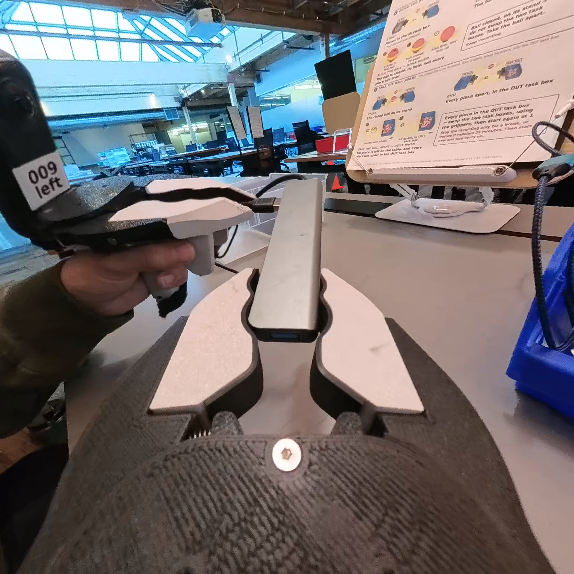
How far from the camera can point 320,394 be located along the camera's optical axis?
2.93 inches

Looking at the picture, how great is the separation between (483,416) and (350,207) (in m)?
0.554

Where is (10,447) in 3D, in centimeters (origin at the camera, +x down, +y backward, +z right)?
(43.4, -65.3, -75.0)

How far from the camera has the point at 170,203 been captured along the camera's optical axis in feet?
0.551

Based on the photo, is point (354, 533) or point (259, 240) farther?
point (259, 240)

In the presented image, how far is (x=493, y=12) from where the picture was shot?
0.336 m

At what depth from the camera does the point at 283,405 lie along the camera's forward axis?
0.198 meters

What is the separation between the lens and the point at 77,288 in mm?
188

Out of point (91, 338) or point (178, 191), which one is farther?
point (91, 338)

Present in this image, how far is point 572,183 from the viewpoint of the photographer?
4.196ft

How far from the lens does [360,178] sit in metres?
0.477

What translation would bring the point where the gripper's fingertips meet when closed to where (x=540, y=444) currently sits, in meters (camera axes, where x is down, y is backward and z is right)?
(0.106, -0.006, 0.159)

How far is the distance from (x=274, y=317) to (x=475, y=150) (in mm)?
427

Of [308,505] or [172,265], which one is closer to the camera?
[308,505]

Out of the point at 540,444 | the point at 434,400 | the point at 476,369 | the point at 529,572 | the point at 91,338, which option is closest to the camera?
the point at 529,572

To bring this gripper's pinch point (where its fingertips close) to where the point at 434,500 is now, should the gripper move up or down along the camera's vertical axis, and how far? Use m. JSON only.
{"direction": "down", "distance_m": 0.047}

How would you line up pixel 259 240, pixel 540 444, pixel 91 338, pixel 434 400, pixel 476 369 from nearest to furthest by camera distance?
pixel 434 400 → pixel 540 444 → pixel 476 369 → pixel 91 338 → pixel 259 240

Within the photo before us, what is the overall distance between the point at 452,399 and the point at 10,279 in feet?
13.277

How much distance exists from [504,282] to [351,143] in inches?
14.55

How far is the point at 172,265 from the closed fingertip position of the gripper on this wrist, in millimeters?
95

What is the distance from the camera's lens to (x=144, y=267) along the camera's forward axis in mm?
180

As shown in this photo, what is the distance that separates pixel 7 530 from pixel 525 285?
541 millimetres

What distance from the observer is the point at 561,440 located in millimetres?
150

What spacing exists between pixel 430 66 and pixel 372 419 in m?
0.548

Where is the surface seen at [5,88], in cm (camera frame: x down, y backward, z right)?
(-11.0, -13.3, -15.6)

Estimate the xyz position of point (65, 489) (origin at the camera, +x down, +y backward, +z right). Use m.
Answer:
(0.040, -0.048, -0.044)

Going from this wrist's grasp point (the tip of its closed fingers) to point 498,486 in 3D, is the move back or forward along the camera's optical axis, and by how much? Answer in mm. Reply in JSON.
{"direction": "back", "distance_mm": 96}
